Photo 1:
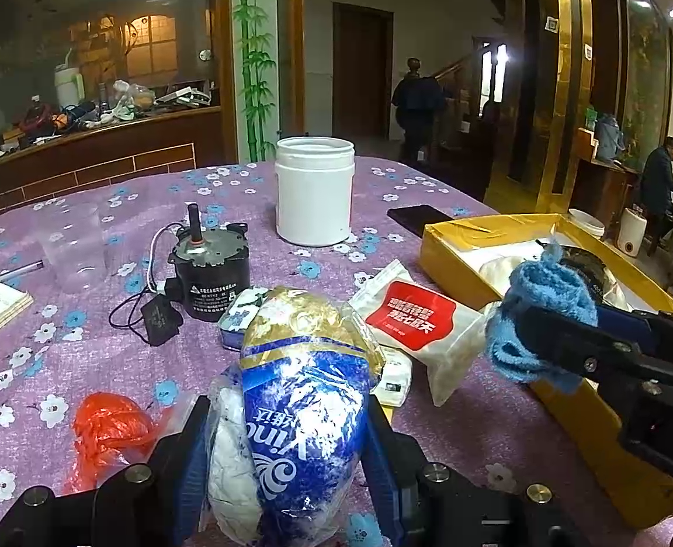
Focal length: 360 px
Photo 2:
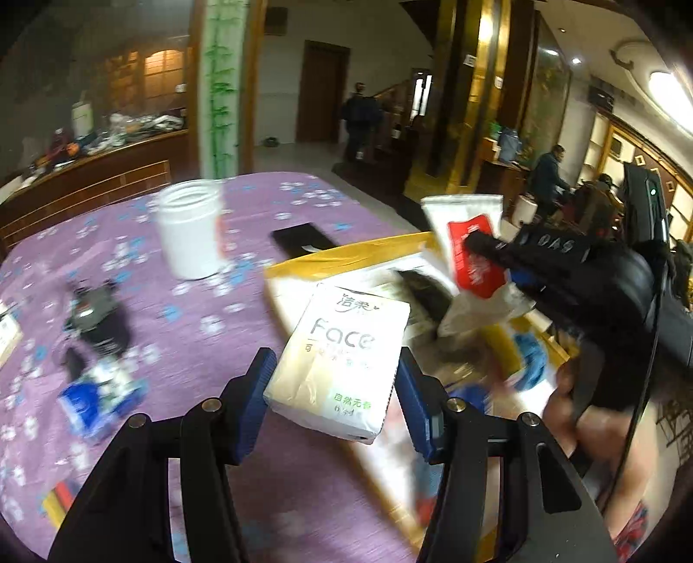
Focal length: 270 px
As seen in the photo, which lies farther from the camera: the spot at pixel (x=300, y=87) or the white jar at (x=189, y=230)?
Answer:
The spot at pixel (x=300, y=87)
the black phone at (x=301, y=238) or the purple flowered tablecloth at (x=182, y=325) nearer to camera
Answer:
The purple flowered tablecloth
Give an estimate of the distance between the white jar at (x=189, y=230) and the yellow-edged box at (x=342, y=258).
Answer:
7.0 inches
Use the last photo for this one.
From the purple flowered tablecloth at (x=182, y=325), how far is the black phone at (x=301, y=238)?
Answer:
8.5 inches
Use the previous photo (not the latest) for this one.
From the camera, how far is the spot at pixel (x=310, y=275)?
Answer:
12.4 inches
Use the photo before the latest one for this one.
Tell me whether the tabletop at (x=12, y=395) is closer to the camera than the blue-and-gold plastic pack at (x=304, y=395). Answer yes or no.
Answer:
No
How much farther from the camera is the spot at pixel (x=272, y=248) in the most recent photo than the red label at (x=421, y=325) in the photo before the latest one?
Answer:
6.6 inches
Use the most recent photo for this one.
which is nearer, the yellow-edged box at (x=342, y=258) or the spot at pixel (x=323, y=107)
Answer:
The yellow-edged box at (x=342, y=258)
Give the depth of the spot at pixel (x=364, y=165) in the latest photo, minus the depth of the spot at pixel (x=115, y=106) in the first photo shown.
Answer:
78.2 inches
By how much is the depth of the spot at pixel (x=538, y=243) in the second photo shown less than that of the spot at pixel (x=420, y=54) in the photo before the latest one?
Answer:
168.5 inches
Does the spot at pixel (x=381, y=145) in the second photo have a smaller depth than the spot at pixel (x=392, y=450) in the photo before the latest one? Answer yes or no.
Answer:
No
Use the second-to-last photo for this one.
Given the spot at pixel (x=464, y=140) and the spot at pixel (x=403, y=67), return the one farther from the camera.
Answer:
The spot at pixel (x=403, y=67)
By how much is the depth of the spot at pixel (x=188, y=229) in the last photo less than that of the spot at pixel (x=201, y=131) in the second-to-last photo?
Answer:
31.4 inches
